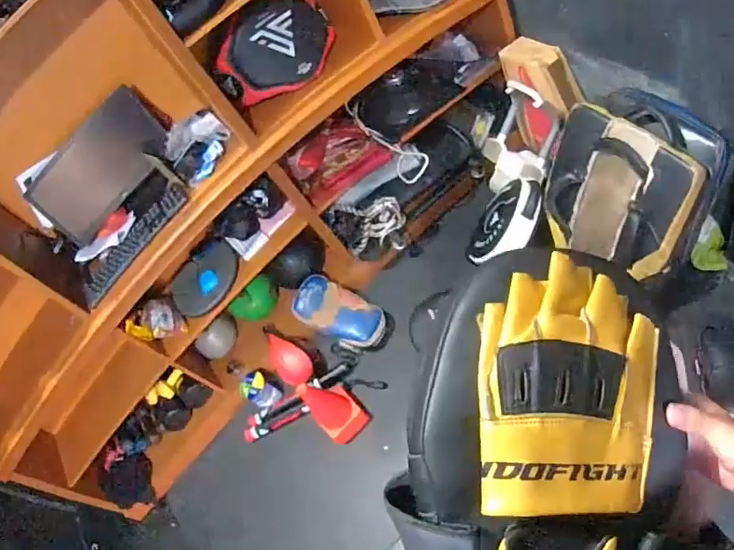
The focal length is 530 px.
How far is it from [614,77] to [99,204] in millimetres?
1643

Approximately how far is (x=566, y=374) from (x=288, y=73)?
1370mm

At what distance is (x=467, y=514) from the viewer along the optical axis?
0.37 metres

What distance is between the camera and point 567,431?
1.125 feet

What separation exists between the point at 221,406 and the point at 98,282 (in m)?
0.78

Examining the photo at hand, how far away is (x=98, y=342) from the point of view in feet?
4.93

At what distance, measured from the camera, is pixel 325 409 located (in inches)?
70.09

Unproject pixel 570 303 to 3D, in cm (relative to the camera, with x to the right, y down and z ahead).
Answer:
(15.4, 1.9, 38.1)

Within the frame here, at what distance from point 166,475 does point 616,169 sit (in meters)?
1.97

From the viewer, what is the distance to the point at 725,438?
1.157 feet

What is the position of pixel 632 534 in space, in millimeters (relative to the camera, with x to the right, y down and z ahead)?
(213, 211, 355)

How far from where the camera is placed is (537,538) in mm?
357

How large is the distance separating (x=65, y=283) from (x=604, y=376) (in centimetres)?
158.8

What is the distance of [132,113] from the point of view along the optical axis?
1.46 meters

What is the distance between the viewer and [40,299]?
1.48 m

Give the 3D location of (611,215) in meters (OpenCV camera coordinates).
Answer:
(0.685, -0.186, 1.388)

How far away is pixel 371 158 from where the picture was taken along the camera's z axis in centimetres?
185.5
